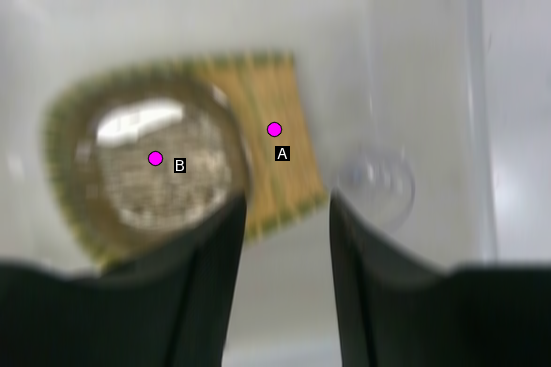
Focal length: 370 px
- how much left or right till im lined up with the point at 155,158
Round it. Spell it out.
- Twelve centimetres to the left.
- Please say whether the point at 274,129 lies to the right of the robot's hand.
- Nope.
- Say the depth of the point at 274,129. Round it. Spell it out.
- Thirty-one centimetres.
